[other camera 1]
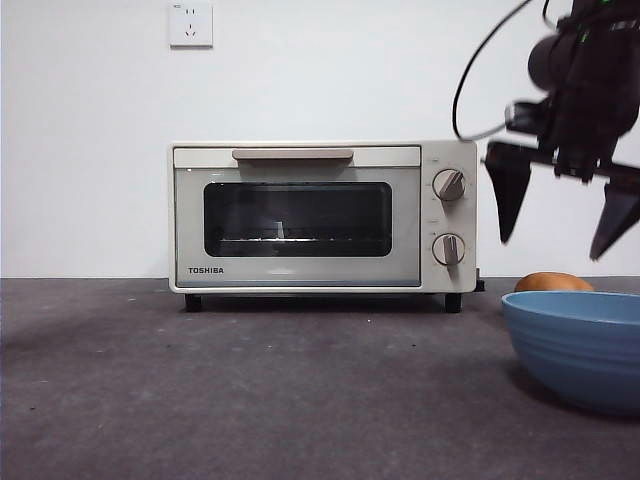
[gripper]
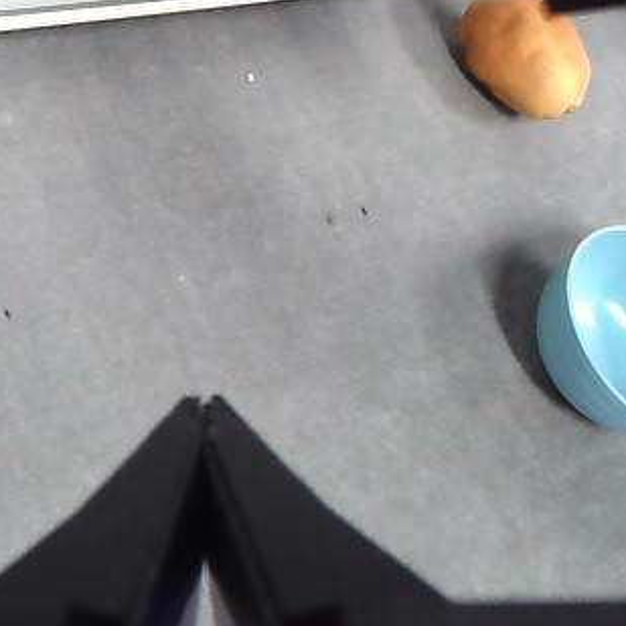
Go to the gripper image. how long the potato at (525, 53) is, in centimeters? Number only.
9.2

